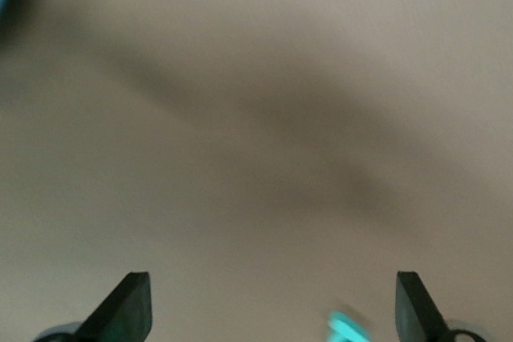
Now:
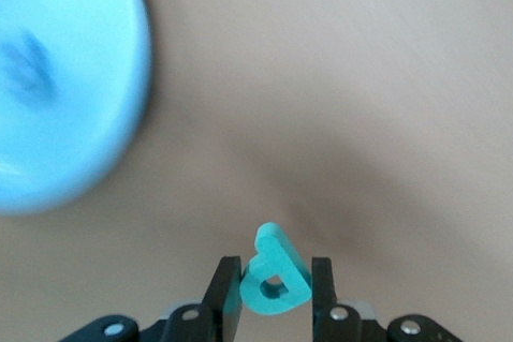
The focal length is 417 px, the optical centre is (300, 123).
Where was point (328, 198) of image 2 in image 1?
[258, 45]
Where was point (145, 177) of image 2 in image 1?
[56, 45]
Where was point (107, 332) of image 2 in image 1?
on the gripper
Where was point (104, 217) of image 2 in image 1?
[20, 95]
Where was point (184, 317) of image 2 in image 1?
on the gripper
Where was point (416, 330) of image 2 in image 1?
on the gripper
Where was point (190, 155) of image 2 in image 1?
[101, 14]
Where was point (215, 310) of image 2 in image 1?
on the gripper
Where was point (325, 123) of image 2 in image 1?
out of view
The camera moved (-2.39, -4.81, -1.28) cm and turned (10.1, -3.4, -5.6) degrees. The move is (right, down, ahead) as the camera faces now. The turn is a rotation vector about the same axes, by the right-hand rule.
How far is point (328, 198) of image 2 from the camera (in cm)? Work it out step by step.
In image 1: (258, 45)
Lens distortion: small
With the camera's turn undone = (258, 45) rotated by (-10.1, 3.4, 5.6) degrees = (288, 117)
Shift in y = 117 - 198 = -81 px
Pixels from centre = 117 - 123 = -6 px
Depth = (focal length × move down - pixels from centre × move ahead) / shift = (417 × (-4.81) - (-6) × (-1.28)) / (-81) = (-2005.77 - 7.68) / (-81) = -2013.45 / (-81) = 24.9 cm
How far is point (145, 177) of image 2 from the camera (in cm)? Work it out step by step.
In image 1: (56, 45)
Lens distortion: small
With the camera's turn undone = (56, 45) rotated by (-10.1, 3.4, 5.6) degrees = (98, 100)
Shift in y = 100 - 177 = -77 px
Pixels from centre = 100 - 123 = -23 px
Depth = (focal length × move down - pixels from centre × move ahead) / shift = (417 × (-4.81) - (-23) × (-1.28)) / (-77) = (-2005.77 - 29.44) / (-77) = -2035.21 / (-77) = 26.4 cm
